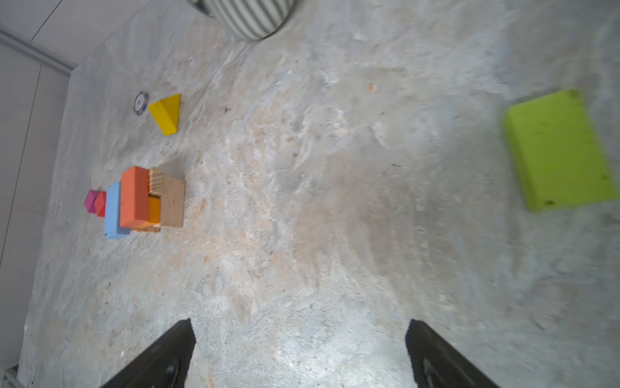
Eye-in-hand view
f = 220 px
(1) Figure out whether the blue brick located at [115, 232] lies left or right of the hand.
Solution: left
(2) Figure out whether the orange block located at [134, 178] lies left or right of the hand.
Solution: left
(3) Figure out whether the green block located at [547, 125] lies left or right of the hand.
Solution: right
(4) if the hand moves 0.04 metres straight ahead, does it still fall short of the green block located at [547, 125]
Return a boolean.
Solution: true
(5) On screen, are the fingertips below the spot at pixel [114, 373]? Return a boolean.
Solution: false
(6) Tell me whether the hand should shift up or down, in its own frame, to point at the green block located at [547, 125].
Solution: up
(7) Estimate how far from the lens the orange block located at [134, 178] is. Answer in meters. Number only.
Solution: 0.243
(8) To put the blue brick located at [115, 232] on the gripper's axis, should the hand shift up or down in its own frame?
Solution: down
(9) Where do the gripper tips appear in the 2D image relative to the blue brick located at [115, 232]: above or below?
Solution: below
